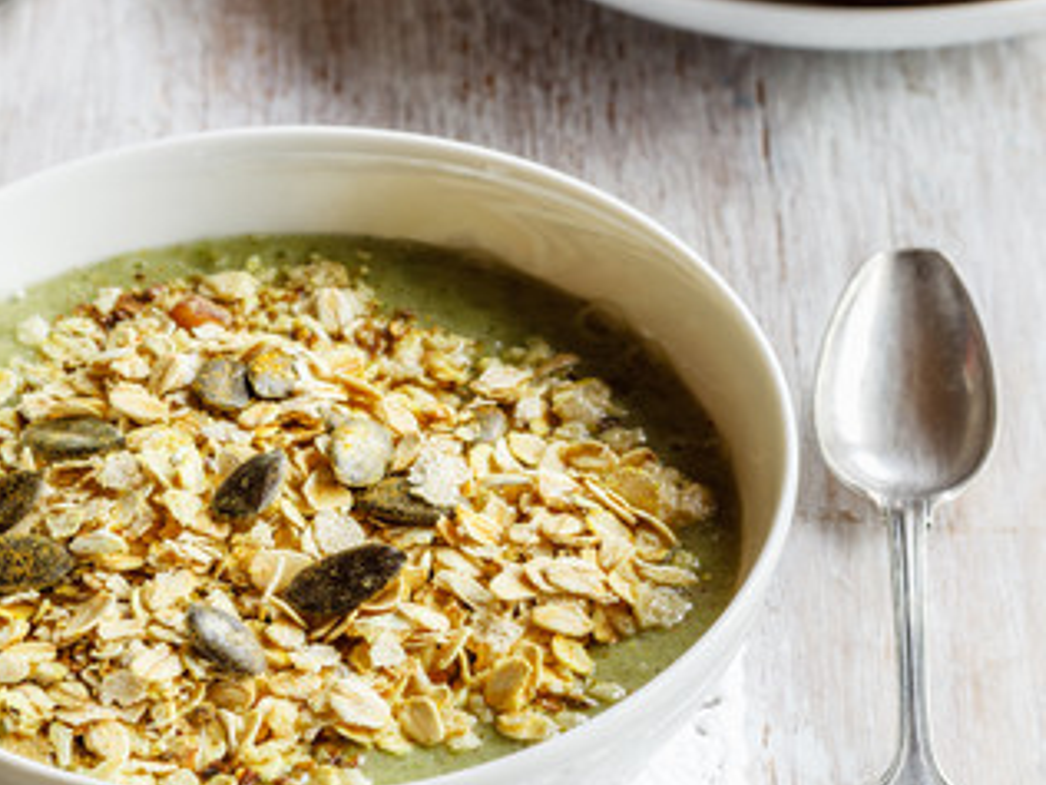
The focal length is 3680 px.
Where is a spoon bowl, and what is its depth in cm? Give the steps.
Position in the image: (905, 382)
Opposite edges: (905, 501), (908, 250)
Apparent size = sqrt((908 - 905)**2 + (501 - 250)**2) = 251 px
True size ~ 4.3 cm
Depth = focal length * true size / apparent size = 3680 * 4.3 / 251 = 63.0 cm
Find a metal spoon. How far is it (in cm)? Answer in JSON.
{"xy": [908, 468], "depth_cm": 61.5}
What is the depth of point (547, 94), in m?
0.705
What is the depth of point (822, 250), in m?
0.668
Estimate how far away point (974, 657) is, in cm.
59.4
